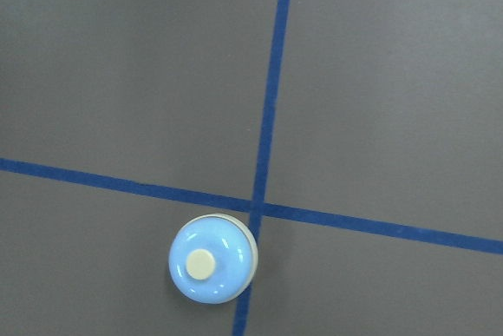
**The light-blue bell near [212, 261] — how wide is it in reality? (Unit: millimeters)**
62 mm

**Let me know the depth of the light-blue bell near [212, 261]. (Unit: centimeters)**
26.6 cm

